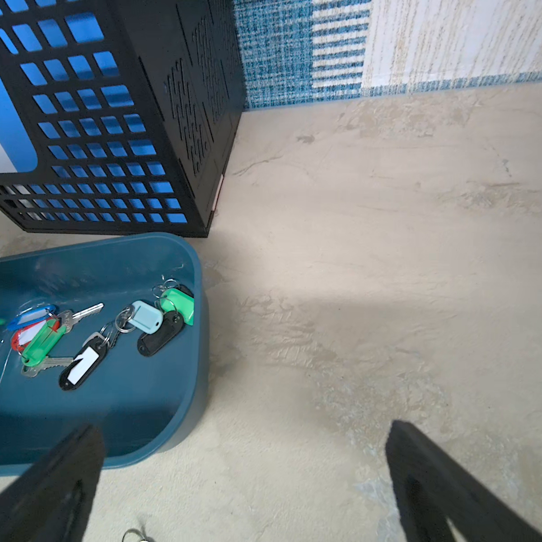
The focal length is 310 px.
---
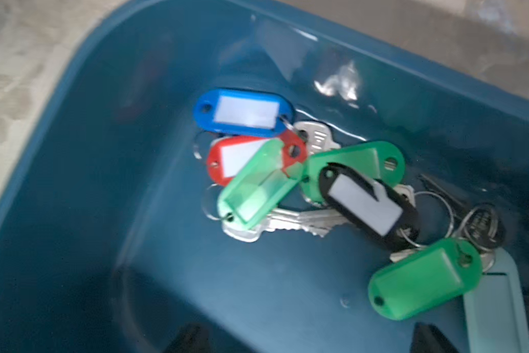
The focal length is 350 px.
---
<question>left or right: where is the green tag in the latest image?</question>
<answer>Right</answer>
